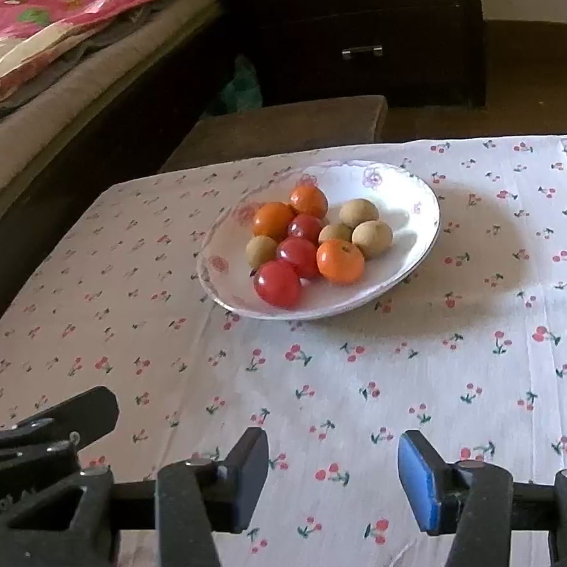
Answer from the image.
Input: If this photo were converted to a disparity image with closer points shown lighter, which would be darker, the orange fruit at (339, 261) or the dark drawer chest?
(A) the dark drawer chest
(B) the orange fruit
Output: A
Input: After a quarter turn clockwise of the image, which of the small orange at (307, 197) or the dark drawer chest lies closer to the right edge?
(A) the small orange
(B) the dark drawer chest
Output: B
